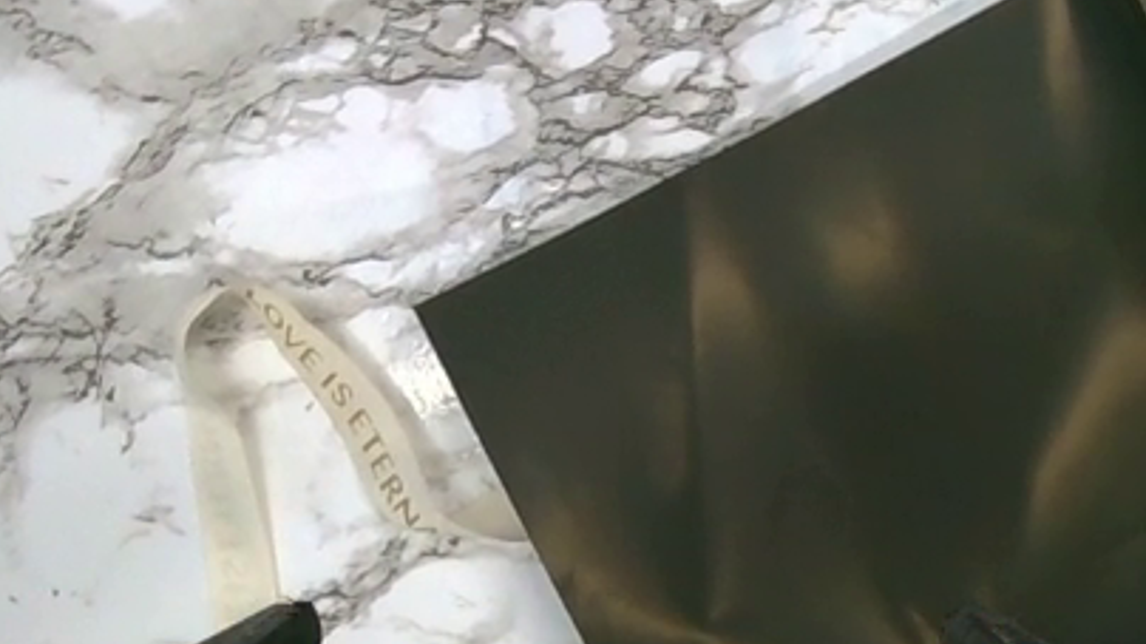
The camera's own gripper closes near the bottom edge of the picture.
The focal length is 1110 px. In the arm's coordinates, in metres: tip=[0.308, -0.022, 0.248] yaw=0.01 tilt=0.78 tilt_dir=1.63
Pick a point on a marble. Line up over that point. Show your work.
Marble: at (100, 52)
Where the gripper would land: (681, 484)
Gap right in the picture ~ -0.196 m
Gap up in the picture ~ 0.144 m
Picture right, in the arm's axes = (cos(yaw), sin(yaw)) = (cos(0.01), sin(0.01)) = (1.000, 0.010)
Picture up, in the arm's axes = (-sin(yaw), cos(yaw)) = (-0.010, 1.000)
Move = gap right * picture right + gap up * picture up = -0.196 * (1.000, 0.010) + 0.144 * (-0.010, 1.000) = (-0.197, 0.142) m
New position = tip + move = (0.308, -0.022) + (-0.197, 0.142) = (0.111, 0.120) m
Distance to move = sqrt((-0.197)**2 + 0.142**2) = 0.243 m
Already lined up (within 0.02 m)? 0.243 >= 0.02, so no
